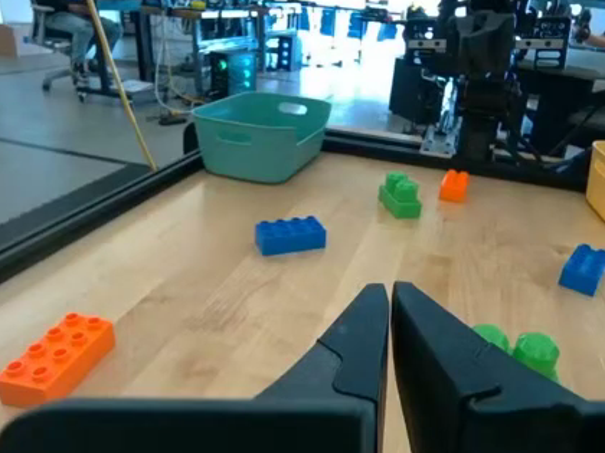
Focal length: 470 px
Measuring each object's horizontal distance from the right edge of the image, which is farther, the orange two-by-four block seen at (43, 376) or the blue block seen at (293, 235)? The orange two-by-four block.
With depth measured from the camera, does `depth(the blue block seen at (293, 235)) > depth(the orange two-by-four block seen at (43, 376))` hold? Yes.
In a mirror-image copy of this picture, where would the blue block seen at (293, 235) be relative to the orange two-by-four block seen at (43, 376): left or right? Left.
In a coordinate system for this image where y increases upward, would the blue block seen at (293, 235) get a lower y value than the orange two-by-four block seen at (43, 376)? No.
